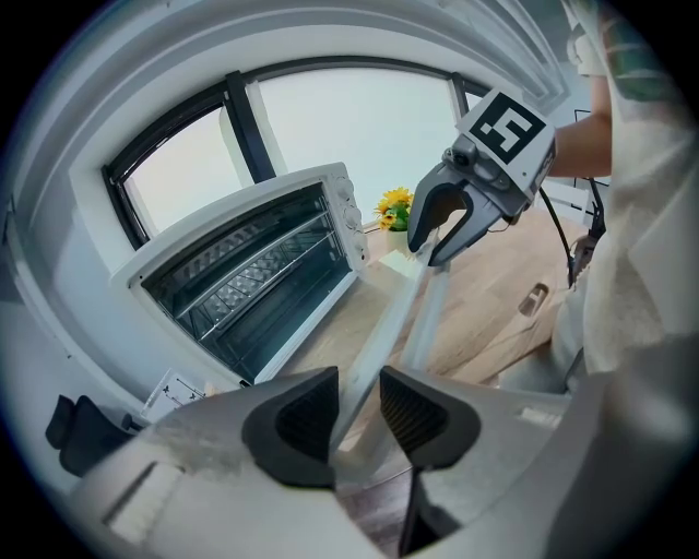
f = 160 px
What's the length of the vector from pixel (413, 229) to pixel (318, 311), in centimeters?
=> Approximately 23.1 cm.
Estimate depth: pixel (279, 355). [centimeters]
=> Looks like 25.8 cm.
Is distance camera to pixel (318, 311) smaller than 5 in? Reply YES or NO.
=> NO
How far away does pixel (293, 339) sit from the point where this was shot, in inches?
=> It's 11.1 in away.
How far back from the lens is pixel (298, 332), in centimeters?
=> The depth is 29.2 cm.
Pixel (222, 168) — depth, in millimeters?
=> The camera is 653 mm from pixel (222, 168).
